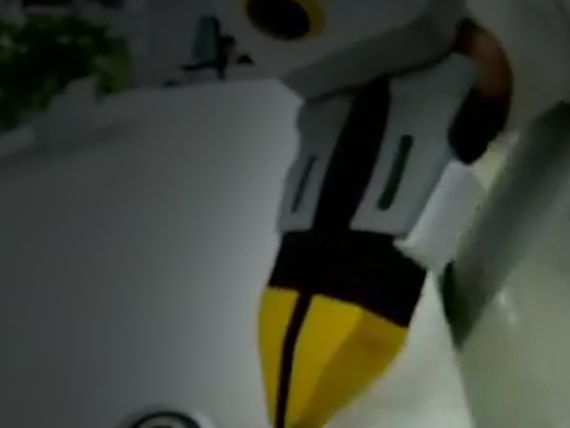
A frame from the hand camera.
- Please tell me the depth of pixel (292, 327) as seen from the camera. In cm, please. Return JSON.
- {"value_cm": 13.2}
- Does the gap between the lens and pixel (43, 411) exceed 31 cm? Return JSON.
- {"value": false}
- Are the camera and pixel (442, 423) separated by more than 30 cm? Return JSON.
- {"value": false}
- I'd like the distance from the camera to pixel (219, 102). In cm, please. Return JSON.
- {"value_cm": 109.6}
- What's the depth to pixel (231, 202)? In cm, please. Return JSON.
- {"value_cm": 38.8}
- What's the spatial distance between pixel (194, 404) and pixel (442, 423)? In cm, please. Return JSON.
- {"value_cm": 11.1}
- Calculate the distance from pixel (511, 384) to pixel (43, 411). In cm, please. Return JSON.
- {"value_cm": 23.2}
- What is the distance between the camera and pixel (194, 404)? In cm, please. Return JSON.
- {"value_cm": 16.5}
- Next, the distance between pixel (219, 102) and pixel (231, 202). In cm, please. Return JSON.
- {"value_cm": 78.0}
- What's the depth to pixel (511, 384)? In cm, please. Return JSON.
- {"value_cm": 16.8}
